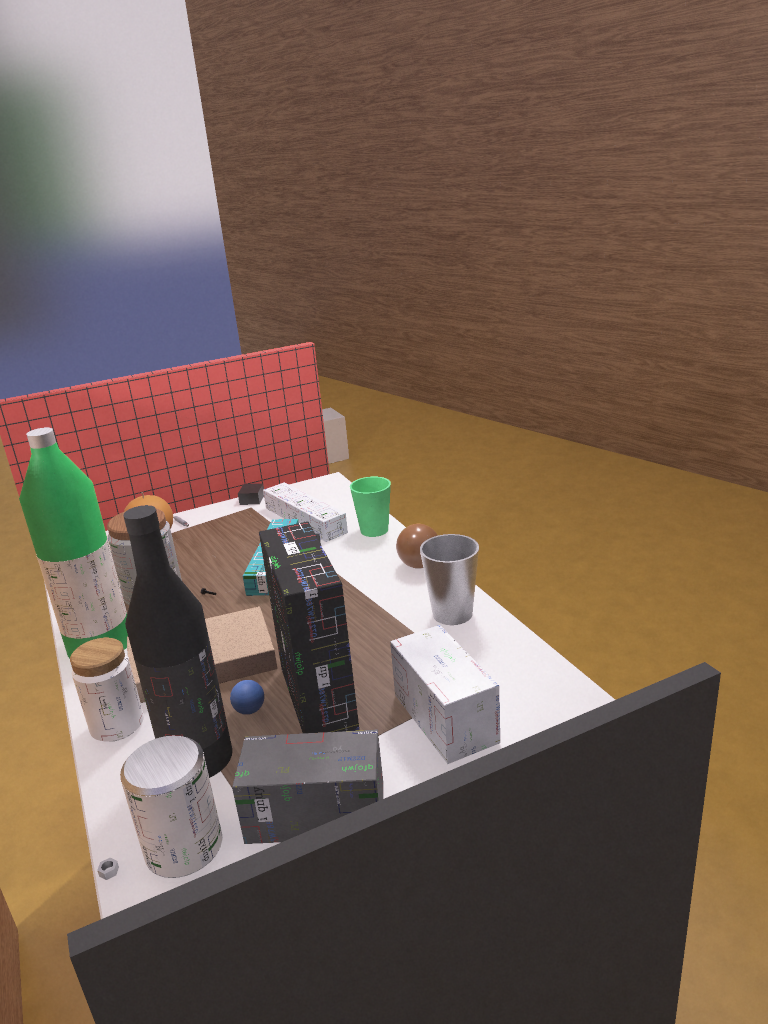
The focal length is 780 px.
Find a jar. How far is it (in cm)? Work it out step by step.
Location: (106, 689)
Edge pixels: (91, 640), (122, 738)
Size in pixels = sqrt((122 - 91)**2 + (738 - 640)**2) = 103 px
Actual size ~ 11.8 cm
Depth = focal length * actual size / size in pixels = 780 * 11.8 / 103 = 89.4 cm
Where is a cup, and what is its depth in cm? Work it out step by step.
Location: (372, 505)
Edge pixels: (370, 477), (370, 536)
Size in pixels = 536 - 477 = 59 px
Actual size ~ 10.1 cm
Depth = focal length * actual size / size in pixels = 780 * 10.1 / 59 = 133.5 cm
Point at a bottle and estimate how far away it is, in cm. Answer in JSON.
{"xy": [71, 546], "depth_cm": 97.2}
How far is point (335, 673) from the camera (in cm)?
82.9
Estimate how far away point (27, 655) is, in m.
2.59
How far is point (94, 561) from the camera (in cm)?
99.7
